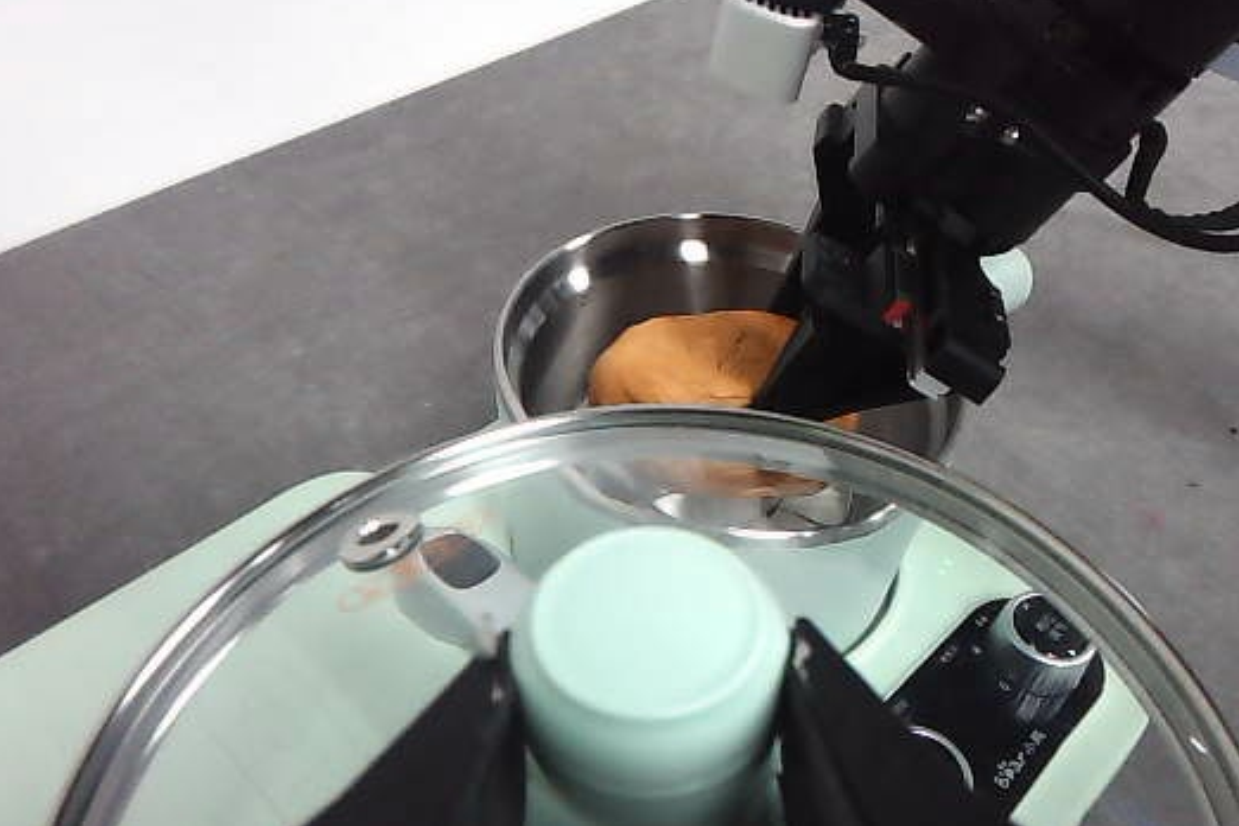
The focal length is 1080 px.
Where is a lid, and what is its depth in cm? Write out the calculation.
Position in the image: (319, 736)
Edges: (129, 689), (1199, 689)
Size in the image = 1199 - 129 = 1070 px
Real size: about 14.7 cm
Depth = focal length * real size / size in the image = 1080 * 14.7 / 1070 = 14.8 cm
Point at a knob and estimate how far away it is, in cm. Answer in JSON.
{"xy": [1043, 653], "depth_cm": 37.2}
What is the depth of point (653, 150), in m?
0.699
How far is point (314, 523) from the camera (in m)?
0.167
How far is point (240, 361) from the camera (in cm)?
53.5
